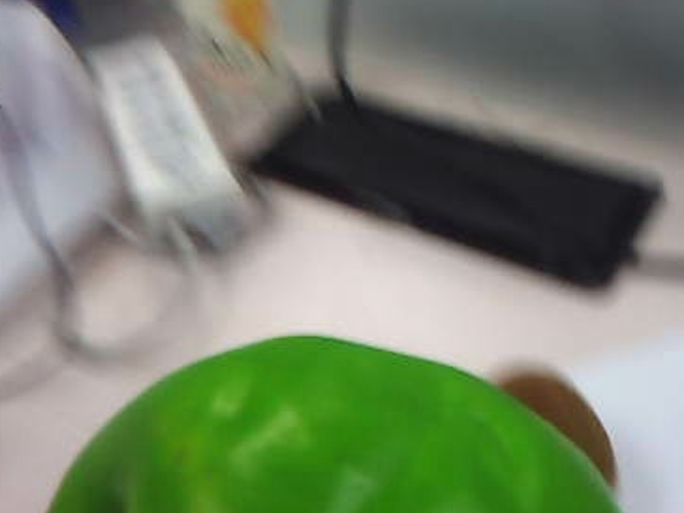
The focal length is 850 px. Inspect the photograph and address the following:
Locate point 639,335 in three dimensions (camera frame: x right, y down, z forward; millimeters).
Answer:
(156, 41, 439)

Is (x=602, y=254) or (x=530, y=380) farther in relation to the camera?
(x=602, y=254)

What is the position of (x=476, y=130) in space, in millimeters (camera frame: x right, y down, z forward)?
(92, -87, 580)

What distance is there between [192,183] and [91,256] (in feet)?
0.28

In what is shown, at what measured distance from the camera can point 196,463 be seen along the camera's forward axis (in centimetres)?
9.5

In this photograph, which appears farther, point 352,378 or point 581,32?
point 581,32

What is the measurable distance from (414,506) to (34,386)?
406mm

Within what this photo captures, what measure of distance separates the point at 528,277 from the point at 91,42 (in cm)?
44.0

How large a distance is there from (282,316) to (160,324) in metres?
0.07

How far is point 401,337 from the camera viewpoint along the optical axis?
1.498 ft

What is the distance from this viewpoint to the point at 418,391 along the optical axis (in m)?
0.11

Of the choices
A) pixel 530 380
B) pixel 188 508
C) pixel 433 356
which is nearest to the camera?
pixel 188 508

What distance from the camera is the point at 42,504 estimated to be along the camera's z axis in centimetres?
40.8

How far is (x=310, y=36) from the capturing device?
67.6 centimetres

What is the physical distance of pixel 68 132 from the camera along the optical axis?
534mm

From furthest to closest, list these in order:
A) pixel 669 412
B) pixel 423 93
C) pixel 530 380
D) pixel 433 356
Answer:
1. pixel 423 93
2. pixel 433 356
3. pixel 669 412
4. pixel 530 380

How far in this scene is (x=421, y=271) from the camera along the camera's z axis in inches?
19.41

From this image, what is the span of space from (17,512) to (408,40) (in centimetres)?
40.3

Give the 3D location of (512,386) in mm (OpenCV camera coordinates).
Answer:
(73, 56, 364)

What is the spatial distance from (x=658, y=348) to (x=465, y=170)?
176mm

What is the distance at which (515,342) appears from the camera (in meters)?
0.45

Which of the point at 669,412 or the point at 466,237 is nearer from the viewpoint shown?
the point at 669,412

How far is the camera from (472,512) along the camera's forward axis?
0.10 metres
